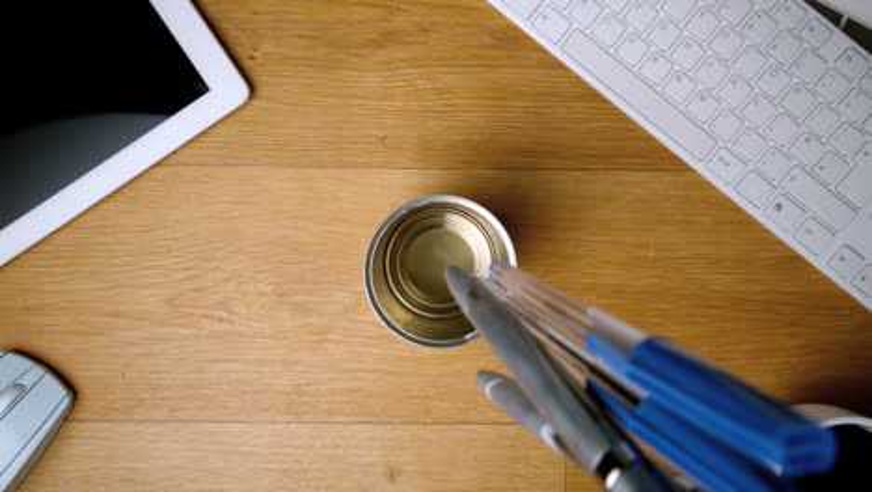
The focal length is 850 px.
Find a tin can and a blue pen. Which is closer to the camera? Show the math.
Tin can: pixel (425, 265), depth ≈ 45.7 cm
Blue pen: pixel (677, 384), depth ≈ 25.9 cm
Depths: 25.9 < 45.7
Answer: blue pen
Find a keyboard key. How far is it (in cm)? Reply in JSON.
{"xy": [640, 95], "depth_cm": 46.8}
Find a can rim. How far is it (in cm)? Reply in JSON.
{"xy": [379, 239], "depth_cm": 43.4}
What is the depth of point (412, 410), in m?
0.480
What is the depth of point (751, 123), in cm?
46.3
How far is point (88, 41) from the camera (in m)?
0.455
